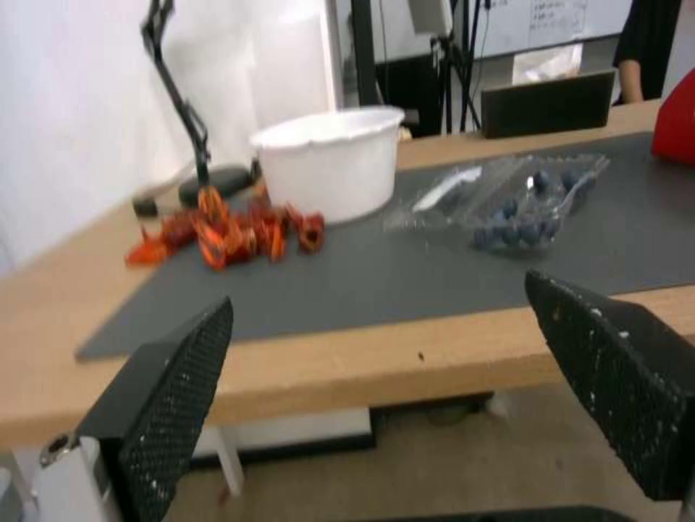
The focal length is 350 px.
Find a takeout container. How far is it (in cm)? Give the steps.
Location: (326, 162)
Endpoints: (264, 176), (395, 159)
Span in the image = √((395 - 264)² + (176 - 159)²) = 132 px
Physical span ≈ 18.1 cm
Distance = focal length × physical span / span in the image = 350 × 18.1 / 132 = 48.0 cm
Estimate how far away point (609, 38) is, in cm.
238.2
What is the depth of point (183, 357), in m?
0.087
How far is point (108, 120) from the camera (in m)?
0.843
